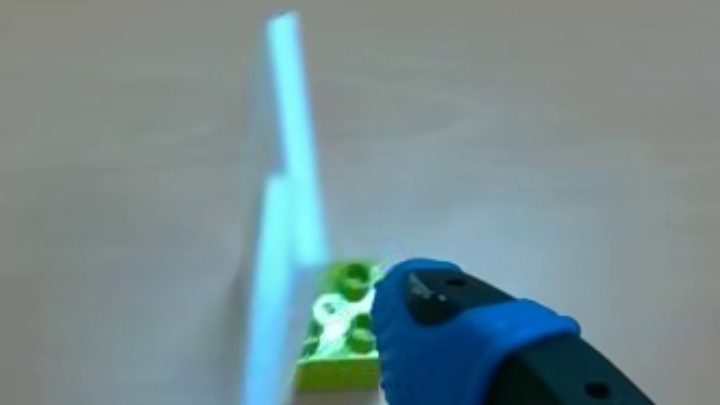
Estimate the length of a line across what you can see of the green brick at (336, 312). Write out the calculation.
Real size ≈ 3.7 cm
Edges: (335, 391), (338, 263)
Apparent size = √((338 - 335)² + (391 - 263)²) = 128 px
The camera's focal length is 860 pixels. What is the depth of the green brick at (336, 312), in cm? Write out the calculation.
Distance = focal length · real size / apparent size = 860 · 3.7 / 128 = 24.9 cm
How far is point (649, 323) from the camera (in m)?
0.264
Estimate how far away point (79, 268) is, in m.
0.267
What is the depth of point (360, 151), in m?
0.296
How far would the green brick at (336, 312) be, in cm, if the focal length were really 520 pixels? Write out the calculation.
Distance = focal length · real size / apparent size = 520 · 3.7 / 128 = 15.0 cm
